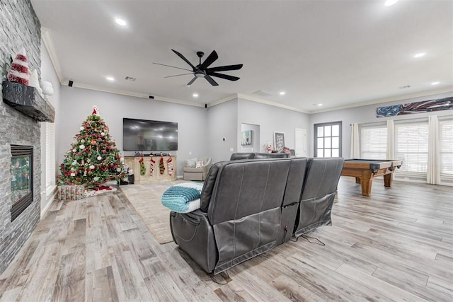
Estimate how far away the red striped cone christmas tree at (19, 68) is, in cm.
181.7
